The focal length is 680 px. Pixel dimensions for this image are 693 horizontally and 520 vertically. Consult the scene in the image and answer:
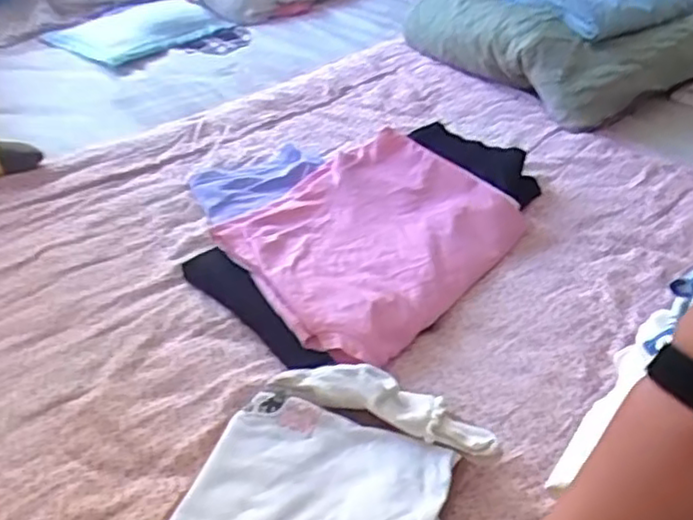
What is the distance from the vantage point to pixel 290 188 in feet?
3.10

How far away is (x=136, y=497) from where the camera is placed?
600mm

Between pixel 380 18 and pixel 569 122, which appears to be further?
pixel 380 18

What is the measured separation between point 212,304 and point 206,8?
1020 millimetres

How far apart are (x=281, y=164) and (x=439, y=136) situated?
0.25 m

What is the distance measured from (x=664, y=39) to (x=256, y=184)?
0.75m

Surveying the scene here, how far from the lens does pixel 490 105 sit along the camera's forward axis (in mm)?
1218

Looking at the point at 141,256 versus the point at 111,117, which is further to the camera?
the point at 111,117

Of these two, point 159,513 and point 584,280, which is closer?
point 159,513

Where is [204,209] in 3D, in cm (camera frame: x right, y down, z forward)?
(-19.6, -7.0, 94.8)

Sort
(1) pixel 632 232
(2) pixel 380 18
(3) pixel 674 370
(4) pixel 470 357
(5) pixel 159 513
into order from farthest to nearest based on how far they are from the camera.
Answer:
1. (2) pixel 380 18
2. (1) pixel 632 232
3. (4) pixel 470 357
4. (5) pixel 159 513
5. (3) pixel 674 370

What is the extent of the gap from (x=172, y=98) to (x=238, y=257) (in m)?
0.56

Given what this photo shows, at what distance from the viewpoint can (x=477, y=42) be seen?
4.015ft

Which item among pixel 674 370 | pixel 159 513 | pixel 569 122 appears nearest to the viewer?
pixel 674 370

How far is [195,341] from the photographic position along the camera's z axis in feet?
2.45

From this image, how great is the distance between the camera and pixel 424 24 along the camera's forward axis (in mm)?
1360

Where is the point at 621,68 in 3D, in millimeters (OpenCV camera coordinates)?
(466, -325, 1123)

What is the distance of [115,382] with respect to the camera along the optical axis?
0.70 meters

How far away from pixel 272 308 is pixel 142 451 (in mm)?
204

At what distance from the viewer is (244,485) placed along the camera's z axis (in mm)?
574

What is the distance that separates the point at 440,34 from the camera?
129.5cm

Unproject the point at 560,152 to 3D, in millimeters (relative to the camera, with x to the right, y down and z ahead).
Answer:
(342, -172, 1066)

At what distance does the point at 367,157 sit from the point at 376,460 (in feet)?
1.55
